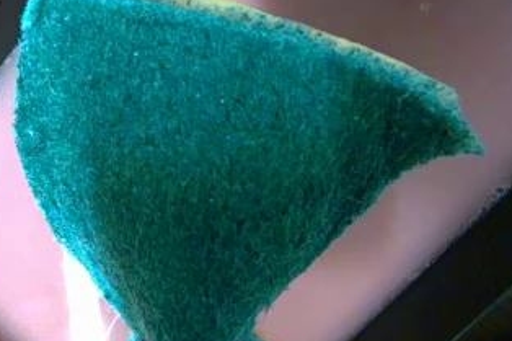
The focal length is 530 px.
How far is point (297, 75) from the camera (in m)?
0.073
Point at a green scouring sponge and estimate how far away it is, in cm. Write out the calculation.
Pixel: (219, 128)
Endpoints: (137, 333), (280, 20)
Size in pixels = √((280 − 137)² + (333 − 20)²) = 344 px
Actual size ≈ 5.0 cm
Distance from the camera = focal length × actual size / size in pixels = 530 × 5.0 / 344 = 7.7 cm
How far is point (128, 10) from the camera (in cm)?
7.4
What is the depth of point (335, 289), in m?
0.209
